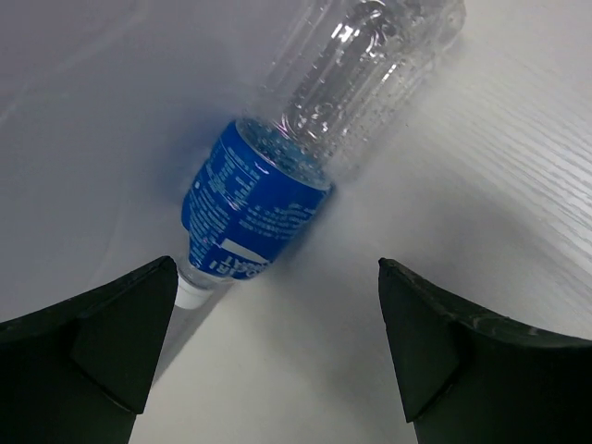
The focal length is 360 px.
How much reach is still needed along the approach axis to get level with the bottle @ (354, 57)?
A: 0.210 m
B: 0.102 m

B: 0.102 m

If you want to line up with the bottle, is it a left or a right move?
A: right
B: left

A: right

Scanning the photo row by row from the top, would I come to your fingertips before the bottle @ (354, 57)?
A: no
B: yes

A: no

